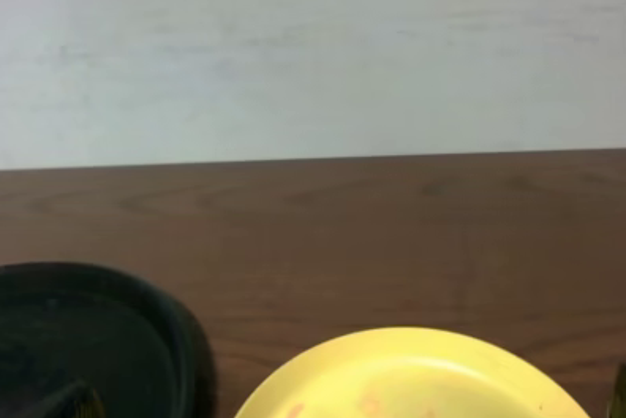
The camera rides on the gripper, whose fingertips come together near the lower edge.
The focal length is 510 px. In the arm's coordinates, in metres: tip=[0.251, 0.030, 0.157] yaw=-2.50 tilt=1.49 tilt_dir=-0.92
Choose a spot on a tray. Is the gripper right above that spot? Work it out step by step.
Tray: at (182, 358)
Where the gripper would land: below the image
Error right in the image: about -0.117 m
Error up in the image: about 0.178 m
Image right, in the arm's axes = (cos(yaw), sin(yaw)) = (cos(-2.50), sin(-2.50)) = (-0.801, -0.598)
Image up, in the arm's axes = (-sin(yaw), cos(yaw)) = (0.598, -0.801)
Move = error right * image right + error up * image up = -0.117 * (-0.801, -0.598) + 0.178 * (0.598, -0.801) = (0.200, -0.073) m
New position = tip + move = (0.251, 0.030) + (0.200, -0.073) = (0.451, -0.043) m
Distance to move = sqrt(0.200^2 + (-0.073)^2) = 0.213 m
Lined up (within 0.02 m)? 0.213 >= 0.02, so no
